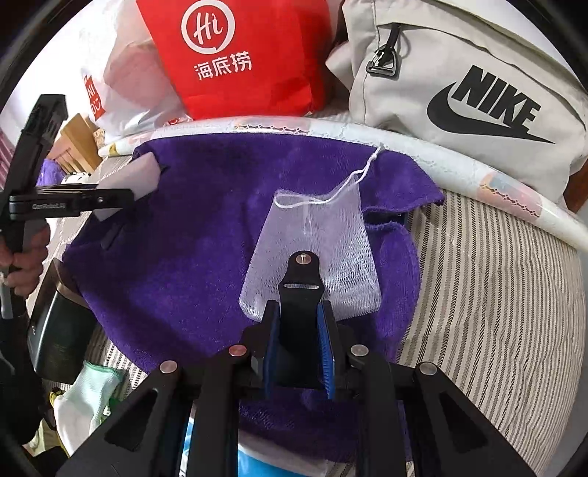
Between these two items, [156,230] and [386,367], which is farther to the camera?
[156,230]

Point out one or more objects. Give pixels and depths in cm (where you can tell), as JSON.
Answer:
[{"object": "black clip", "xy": [300, 294], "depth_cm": 12.8}, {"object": "grey Nike bag", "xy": [459, 73]}, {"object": "striped bed", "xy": [496, 294]}, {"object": "white mesh drawstring pouch", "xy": [331, 250]}]

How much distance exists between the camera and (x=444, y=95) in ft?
0.43

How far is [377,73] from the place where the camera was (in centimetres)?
15.3

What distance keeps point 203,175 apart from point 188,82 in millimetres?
180

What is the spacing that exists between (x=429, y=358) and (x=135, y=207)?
13.07 inches

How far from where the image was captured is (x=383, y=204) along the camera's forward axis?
0.14 metres

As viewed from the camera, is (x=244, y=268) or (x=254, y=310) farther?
(x=244, y=268)

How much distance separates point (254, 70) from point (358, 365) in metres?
0.30

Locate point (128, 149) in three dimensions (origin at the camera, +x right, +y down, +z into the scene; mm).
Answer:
(-305, -179, 290)

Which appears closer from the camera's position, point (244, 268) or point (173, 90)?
point (244, 268)

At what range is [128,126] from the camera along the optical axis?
27.0 centimetres

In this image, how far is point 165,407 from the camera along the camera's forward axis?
1.82 inches

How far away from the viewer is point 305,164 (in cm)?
18.0

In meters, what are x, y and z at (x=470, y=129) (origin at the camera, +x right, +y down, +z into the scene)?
(0.153, -0.107, 0.135)

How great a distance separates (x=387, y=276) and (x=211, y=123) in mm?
244

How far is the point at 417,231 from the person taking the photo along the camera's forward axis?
0.16m

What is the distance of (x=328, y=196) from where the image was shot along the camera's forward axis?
0.17m
